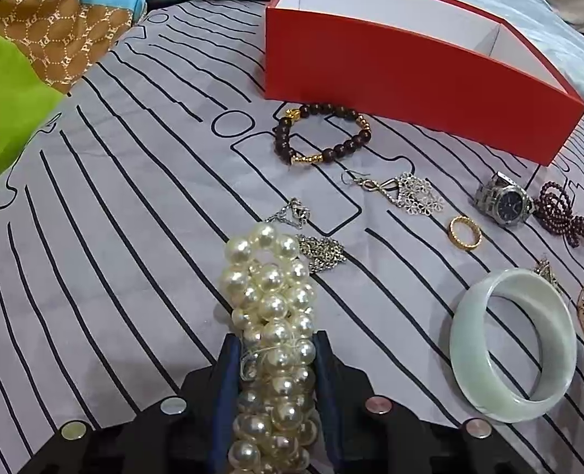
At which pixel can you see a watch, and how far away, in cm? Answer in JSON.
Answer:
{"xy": [504, 199], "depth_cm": 16.6}

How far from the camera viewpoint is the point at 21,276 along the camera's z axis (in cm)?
12.7

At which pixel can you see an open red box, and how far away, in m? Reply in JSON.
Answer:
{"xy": [416, 64], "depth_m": 0.174}

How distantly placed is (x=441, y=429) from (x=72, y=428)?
0.090m

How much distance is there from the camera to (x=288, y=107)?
0.210 meters

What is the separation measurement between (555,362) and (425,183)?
0.122 meters

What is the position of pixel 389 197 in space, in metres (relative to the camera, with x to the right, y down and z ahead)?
(0.052, -0.021, 0.173)

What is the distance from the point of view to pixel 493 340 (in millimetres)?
135

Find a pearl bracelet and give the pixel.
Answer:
[271, 304]

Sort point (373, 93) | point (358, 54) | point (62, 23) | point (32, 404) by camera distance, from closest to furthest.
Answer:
point (32, 404), point (358, 54), point (373, 93), point (62, 23)

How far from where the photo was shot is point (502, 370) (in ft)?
0.417

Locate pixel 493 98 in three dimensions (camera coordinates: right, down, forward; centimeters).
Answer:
(13.2, -9.2, 17.8)

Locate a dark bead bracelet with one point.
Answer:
[321, 135]

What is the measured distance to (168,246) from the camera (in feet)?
0.478

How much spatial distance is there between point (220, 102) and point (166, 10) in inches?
9.24

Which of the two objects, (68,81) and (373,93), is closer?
(373,93)

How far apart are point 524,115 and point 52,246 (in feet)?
0.973

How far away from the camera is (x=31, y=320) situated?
0.384 ft

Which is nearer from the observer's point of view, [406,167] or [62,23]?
[406,167]

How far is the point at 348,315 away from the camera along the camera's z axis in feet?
0.448

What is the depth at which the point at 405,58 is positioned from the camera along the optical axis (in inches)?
6.76

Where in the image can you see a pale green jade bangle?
(513,341)

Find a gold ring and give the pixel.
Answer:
[464,232]
